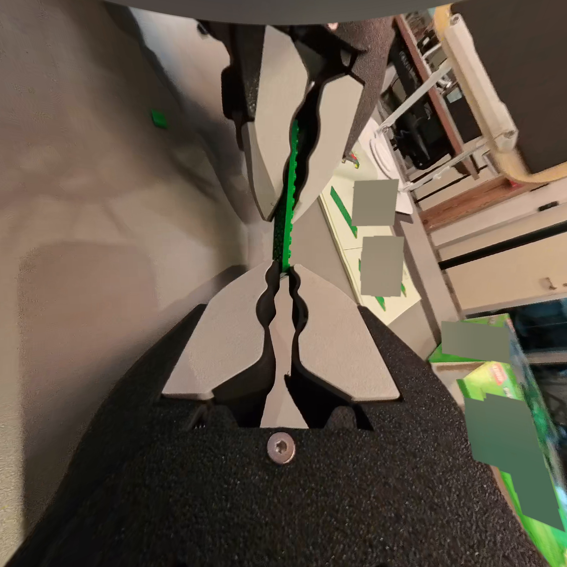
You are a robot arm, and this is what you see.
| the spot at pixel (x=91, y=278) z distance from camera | 4.3 in |
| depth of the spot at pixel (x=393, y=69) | 78.6 in |
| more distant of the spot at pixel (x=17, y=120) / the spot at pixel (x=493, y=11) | the spot at pixel (x=493, y=11) |
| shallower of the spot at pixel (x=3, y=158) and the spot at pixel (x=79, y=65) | the spot at pixel (x=3, y=158) |
